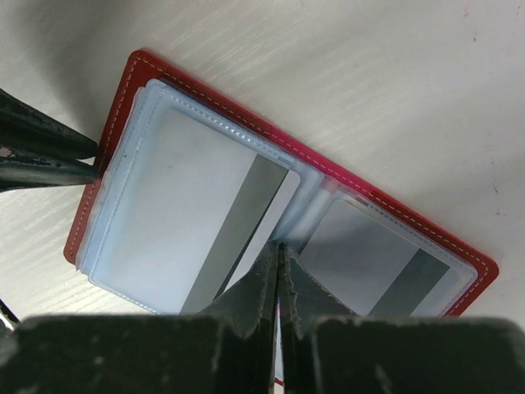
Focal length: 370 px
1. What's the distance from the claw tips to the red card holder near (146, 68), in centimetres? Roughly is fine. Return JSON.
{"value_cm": 8}
